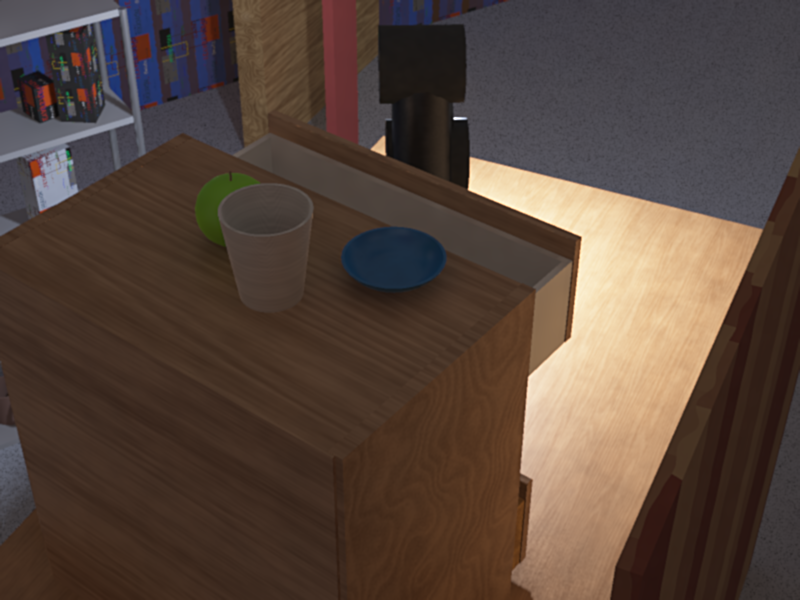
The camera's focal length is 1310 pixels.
For pixel [45, 531] versus pixel [202, 359], the deeper object is pixel [45, 531].
From the viewpoint of this photo, the bowl at [393, 259] is 1.30 meters away.
From the lens, pixel [275, 502] is about 1.18 meters away.
Looking at pixel [89, 588] and the cup at [270, 256], the camera sits closer to the cup at [270, 256].
Relative to the camera, pixel [6, 522] sits at a depth of 2.75 meters.
The distance between the camera and pixel [691, 51] comes out to 4.44 meters.
Pixel [65, 519] has a depth from the camera of 1.49 meters.
